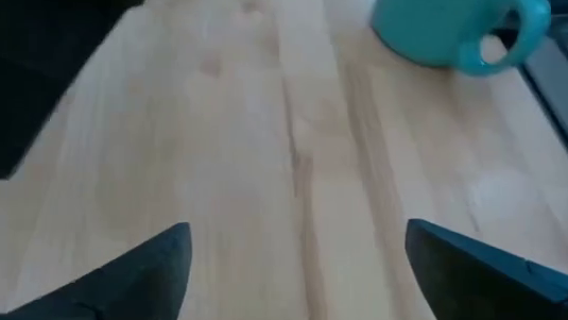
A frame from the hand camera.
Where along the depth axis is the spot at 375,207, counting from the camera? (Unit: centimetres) 21.4 centimetres, roughly.
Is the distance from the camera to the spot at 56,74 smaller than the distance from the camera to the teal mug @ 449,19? yes
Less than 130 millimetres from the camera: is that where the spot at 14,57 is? yes
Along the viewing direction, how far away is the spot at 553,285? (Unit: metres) It's about 0.065 metres away.
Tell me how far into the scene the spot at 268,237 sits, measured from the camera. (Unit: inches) Estimated at 7.4 inches.
